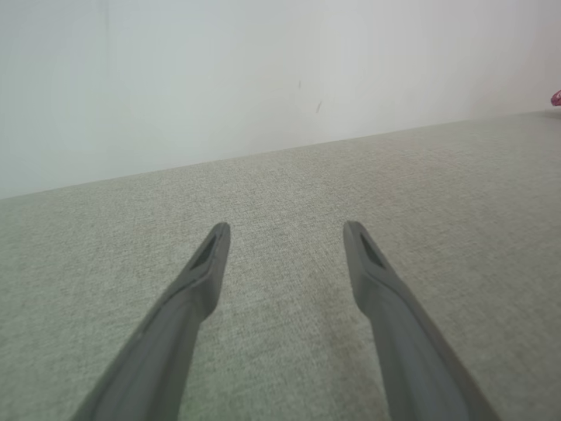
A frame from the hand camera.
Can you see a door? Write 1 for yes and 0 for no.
0

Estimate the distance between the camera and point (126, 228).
I'd estimate 177 millimeters.

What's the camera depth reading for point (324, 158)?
Looks like 264 millimeters.

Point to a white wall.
(200, 87)

